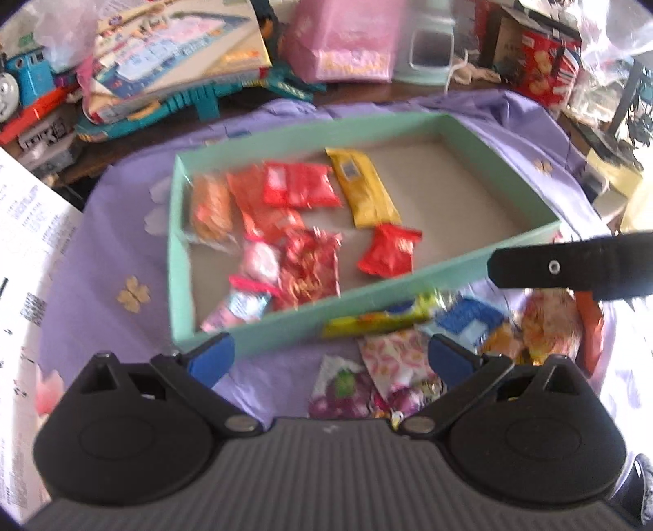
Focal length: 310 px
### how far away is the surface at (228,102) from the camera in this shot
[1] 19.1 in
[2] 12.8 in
1

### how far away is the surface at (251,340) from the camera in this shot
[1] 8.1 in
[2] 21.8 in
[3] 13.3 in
1

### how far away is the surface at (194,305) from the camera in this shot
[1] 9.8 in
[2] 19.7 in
1

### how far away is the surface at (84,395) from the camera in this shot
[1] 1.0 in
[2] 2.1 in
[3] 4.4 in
2

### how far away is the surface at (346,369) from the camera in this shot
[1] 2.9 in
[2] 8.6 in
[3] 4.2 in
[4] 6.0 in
2

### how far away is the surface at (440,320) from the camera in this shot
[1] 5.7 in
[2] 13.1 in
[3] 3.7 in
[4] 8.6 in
4

